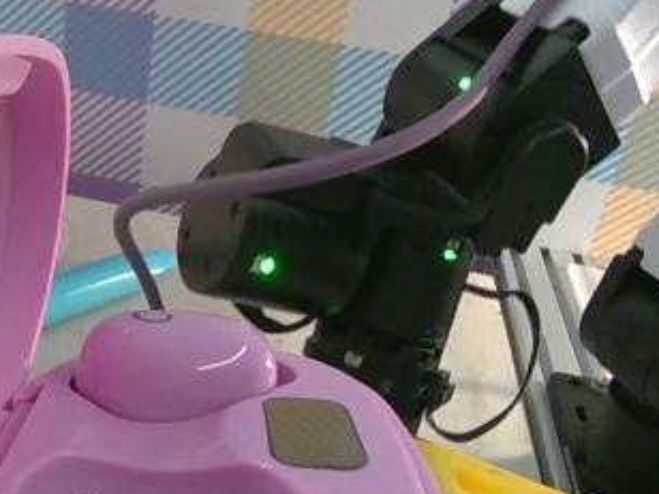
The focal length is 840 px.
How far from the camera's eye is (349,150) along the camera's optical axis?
1.061ft

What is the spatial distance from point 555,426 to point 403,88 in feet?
1.078

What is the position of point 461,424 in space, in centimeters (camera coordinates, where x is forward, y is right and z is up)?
(58.8, 8.5, -11.6)

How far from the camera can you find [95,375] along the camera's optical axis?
0.291 feet

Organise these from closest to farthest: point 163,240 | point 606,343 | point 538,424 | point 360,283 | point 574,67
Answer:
1. point 574,67
2. point 360,283
3. point 606,343
4. point 538,424
5. point 163,240

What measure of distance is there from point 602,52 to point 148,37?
53.3 cm

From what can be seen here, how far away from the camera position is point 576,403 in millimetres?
612

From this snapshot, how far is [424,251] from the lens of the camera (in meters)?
0.348

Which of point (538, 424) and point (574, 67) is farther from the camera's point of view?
point (538, 424)

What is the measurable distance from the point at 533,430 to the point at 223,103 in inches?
15.72

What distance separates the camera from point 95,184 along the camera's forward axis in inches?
33.16

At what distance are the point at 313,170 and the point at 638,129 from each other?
55.4 cm

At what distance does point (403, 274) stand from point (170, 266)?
0.339m

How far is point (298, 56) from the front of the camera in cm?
76.9

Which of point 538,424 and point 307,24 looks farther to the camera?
point 307,24

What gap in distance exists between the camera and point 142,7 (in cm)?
75.4

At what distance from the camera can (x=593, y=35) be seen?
1.055 ft

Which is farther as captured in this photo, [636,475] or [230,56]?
[230,56]

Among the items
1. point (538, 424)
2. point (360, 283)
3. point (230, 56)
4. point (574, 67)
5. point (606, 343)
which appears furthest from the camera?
point (230, 56)

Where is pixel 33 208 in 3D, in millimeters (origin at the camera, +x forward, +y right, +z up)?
(111, -41, 5)

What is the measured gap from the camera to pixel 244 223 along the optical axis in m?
0.305

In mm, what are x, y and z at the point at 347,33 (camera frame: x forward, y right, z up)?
(757, 16, 193)

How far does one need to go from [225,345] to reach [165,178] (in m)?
0.761
